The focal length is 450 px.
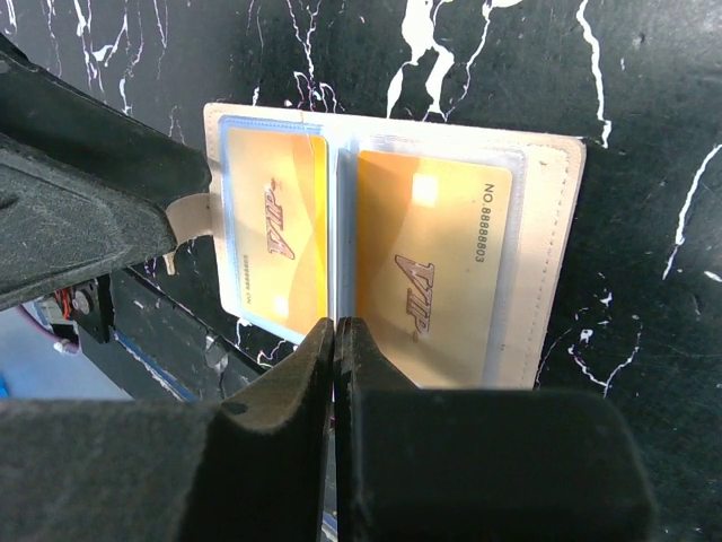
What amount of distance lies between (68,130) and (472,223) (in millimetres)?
154

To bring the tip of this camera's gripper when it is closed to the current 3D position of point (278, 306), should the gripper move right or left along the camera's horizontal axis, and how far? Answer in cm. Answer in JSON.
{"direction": "left", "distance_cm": 2.9}

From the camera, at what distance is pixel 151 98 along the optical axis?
0.732 feet

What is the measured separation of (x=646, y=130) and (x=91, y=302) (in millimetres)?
366

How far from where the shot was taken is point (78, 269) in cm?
11.1

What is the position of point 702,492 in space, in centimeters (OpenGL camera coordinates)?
(10.1, -6.4, -13.0)

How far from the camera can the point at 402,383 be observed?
0.09 m

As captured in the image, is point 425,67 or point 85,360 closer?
point 425,67

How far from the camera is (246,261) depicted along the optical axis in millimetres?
202

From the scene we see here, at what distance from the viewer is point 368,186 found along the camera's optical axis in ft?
0.51

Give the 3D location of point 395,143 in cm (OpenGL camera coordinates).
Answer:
(1.1, 4.3, -14.7)

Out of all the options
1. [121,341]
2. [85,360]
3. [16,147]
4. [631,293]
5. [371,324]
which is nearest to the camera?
[16,147]

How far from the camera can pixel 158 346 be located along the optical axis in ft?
1.02

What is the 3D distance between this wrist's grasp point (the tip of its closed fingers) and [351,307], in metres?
0.03

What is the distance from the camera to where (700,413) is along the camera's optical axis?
0.12 meters

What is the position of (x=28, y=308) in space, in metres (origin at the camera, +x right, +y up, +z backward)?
(-0.340, -0.034, -0.448)

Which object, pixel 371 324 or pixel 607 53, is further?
pixel 371 324

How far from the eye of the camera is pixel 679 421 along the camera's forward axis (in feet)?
0.42

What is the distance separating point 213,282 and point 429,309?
0.14 m

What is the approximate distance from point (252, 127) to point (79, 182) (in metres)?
0.09

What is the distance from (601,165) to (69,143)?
18.6 centimetres

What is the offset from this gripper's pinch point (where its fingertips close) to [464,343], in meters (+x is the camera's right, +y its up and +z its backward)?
(0.043, -0.007, -0.004)

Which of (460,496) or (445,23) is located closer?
(460,496)

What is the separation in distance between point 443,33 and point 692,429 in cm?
13.7

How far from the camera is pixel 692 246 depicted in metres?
0.11

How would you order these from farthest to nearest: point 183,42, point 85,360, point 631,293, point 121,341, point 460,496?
point 85,360, point 121,341, point 183,42, point 631,293, point 460,496

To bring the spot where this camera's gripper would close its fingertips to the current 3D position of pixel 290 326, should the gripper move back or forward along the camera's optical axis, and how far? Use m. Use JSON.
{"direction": "forward", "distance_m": 0.047}
